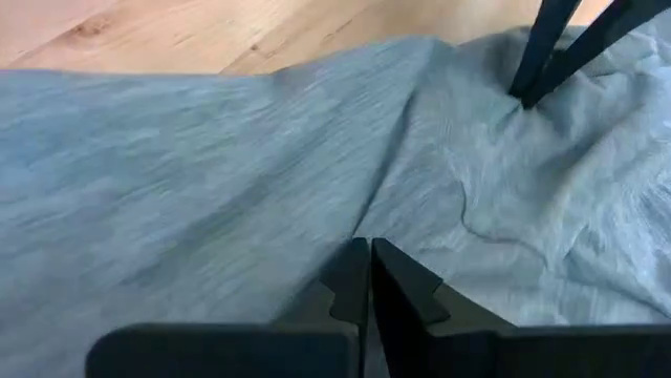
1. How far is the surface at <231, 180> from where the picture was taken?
Around 10.9 cm.
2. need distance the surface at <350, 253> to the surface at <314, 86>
About 6.9 cm.
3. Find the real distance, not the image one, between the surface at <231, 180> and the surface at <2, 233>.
I get 6.0 cm.
